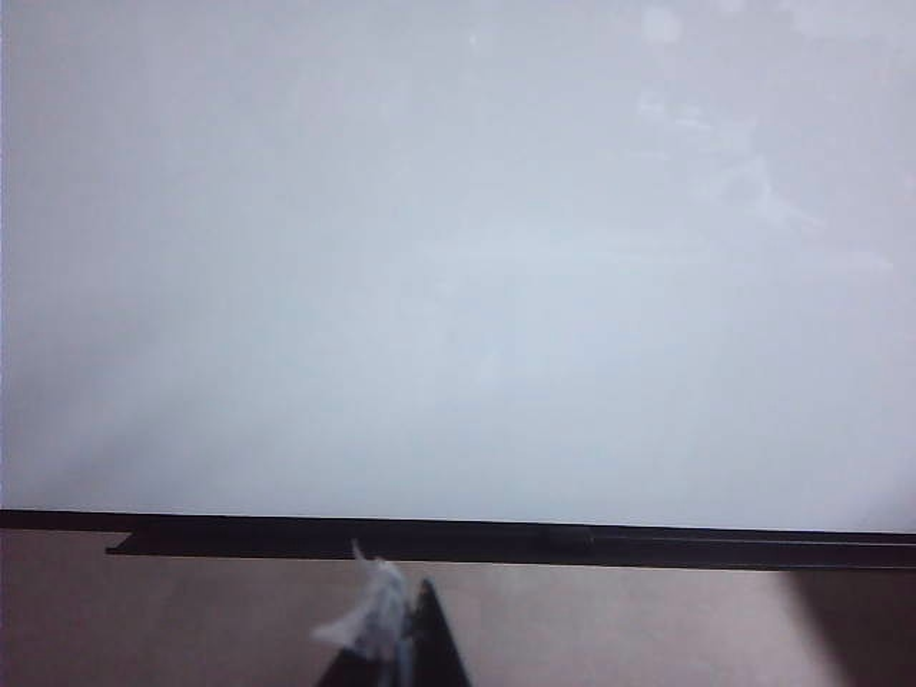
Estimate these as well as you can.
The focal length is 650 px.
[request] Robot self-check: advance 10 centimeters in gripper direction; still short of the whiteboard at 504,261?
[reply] yes
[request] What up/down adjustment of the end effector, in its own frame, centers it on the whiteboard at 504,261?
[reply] 7.0 centimeters down
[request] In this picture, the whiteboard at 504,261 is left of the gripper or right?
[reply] right
